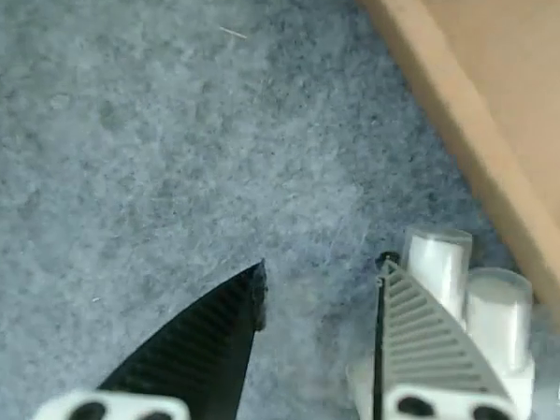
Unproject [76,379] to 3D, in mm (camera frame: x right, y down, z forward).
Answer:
(-78, 65, 161)

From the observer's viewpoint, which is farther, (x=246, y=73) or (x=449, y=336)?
(x=246, y=73)

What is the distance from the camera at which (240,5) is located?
111 mm

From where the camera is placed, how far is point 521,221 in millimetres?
79

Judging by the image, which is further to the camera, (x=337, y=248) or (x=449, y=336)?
(x=337, y=248)

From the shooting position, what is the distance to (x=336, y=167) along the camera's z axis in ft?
0.402

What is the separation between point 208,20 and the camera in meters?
0.113

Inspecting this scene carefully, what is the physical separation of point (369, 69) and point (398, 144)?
22mm

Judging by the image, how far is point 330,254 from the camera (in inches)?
5.20

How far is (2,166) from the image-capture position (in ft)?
0.437

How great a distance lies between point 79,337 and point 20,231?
4.3 cm

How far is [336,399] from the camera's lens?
15.1cm

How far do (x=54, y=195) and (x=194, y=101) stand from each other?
0.056m

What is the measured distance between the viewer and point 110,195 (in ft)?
0.435

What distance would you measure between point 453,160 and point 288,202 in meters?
0.048

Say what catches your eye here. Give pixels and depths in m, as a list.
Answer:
- spray tops (437, 261): 0.111 m

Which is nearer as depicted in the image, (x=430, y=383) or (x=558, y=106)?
(x=430, y=383)

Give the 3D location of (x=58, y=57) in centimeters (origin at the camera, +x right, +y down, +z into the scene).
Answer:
(-6.3, -4.3, 12.1)
